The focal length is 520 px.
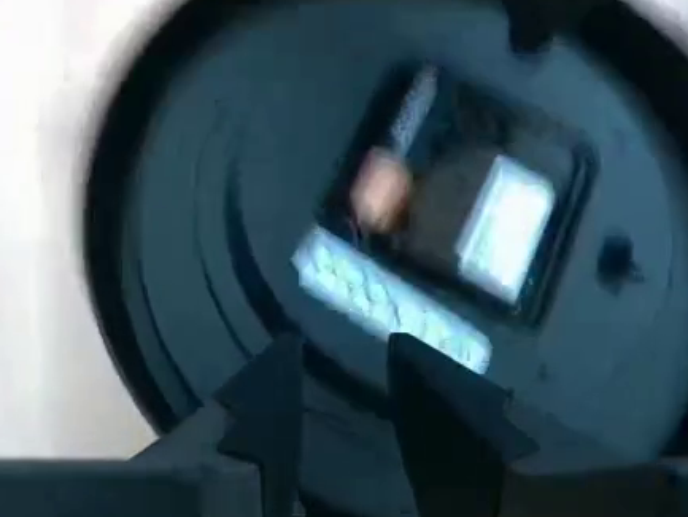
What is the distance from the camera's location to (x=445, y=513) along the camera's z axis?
0.251ft

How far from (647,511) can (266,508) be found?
40 mm

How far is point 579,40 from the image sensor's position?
20.3cm

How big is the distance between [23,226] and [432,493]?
174 millimetres

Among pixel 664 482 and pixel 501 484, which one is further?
pixel 501 484

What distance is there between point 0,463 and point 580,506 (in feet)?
0.155

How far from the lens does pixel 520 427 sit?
0.221 feet

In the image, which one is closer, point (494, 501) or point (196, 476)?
point (196, 476)

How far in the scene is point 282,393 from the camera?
0.252 feet

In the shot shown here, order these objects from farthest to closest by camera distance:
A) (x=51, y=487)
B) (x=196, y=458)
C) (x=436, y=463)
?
(x=436, y=463) → (x=196, y=458) → (x=51, y=487)

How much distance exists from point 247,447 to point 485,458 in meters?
0.029

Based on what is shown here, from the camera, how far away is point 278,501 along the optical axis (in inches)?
2.79

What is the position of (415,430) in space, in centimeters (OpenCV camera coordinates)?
(1.2, 2.9, 8.8)

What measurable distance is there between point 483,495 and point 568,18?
0.425 feet

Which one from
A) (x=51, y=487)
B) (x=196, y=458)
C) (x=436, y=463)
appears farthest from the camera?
(x=436, y=463)

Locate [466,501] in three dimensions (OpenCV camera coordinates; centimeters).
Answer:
(1.6, 3.3, 6.9)

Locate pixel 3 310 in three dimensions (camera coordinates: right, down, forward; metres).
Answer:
(-0.119, 0.018, 0.169)

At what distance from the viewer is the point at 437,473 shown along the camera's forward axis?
0.258 feet

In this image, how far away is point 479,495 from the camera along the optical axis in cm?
6.5

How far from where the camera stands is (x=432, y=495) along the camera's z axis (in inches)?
3.21

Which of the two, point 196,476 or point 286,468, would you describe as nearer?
point 196,476

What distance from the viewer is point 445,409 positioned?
75 mm
